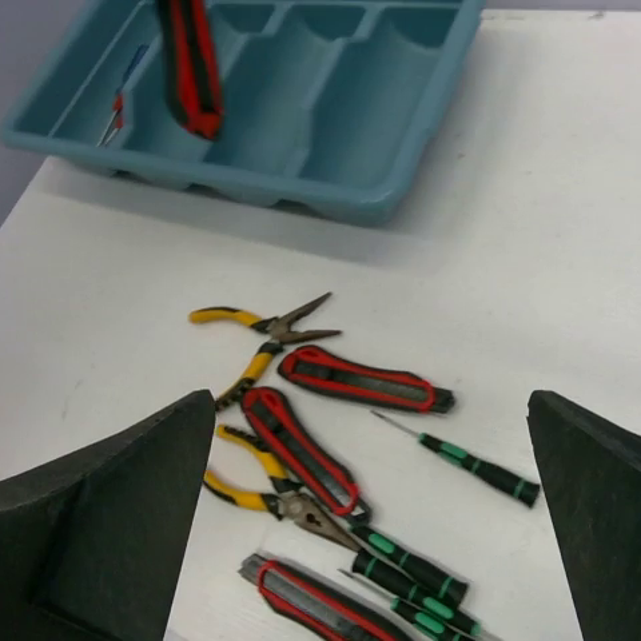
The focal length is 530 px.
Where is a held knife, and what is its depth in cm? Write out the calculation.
Pixel: (191, 60)
Opposite edges: (167, 72), (218, 66)
Size in pixels = √((218 - 167)² + (72 - 66)²) = 51 px
Actual size ≈ 3.3 cm
Depth = focal length × actual size / size in pixels = 530 × 3.3 / 51 = 34.3 cm
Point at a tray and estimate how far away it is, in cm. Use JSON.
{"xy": [277, 187], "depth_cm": 44.9}
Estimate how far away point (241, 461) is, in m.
0.45
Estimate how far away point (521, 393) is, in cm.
41.2
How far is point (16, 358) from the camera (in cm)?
57.4
